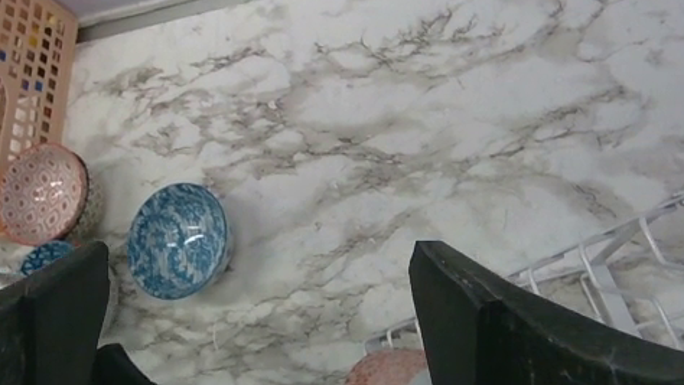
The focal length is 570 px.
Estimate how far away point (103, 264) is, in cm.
14.6
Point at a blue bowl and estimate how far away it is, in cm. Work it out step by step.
Pixel: (178, 245)
Edges: (179, 183), (179, 299)
Apparent span = 299 − 183 = 116 px
Actual span ≈ 11.8 cm
Depth = focal length × actual span / apparent span = 570 × 11.8 / 116 = 58.0 cm
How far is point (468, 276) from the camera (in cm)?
11.2
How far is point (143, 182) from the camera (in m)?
0.68
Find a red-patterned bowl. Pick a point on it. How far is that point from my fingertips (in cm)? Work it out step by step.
Where the fingertips would meet: pixel (259, 249), depth ≈ 14.9 cm
Red-patterned bowl: pixel (44, 185), depth ≈ 65.4 cm
Forward = object depth − fingertip depth = 65.4 − 14.9 = 50.5 cm
Right of the fingertips ≈ -27.2 cm
Down from the fingertips ≈ -1.2 cm
Distance = √(forward² + right² + down²) = √(50.5² + (-27.2)² + (-1.2)²) = 57.4 cm
